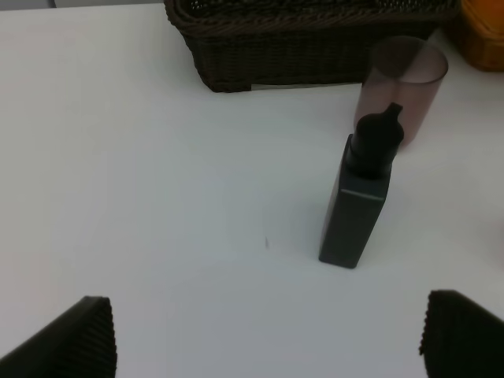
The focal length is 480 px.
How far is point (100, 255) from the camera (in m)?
0.406
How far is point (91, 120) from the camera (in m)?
0.499
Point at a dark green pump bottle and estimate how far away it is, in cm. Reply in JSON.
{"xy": [359, 205], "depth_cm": 33.3}
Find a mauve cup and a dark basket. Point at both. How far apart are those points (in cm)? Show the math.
Mauve cup: at (402, 87), depth ≈ 42.2 cm
Dark basket: at (314, 46), depth ≈ 48.3 cm
Gap across the image ≈ 8.8 cm
Depth gap = 48.3 − 42.2 = 6.1 cm
Total distance = √(gap across the image² + depth gap²) = √(8.8² + 6.1²) = 10.7 cm
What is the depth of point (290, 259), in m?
0.413
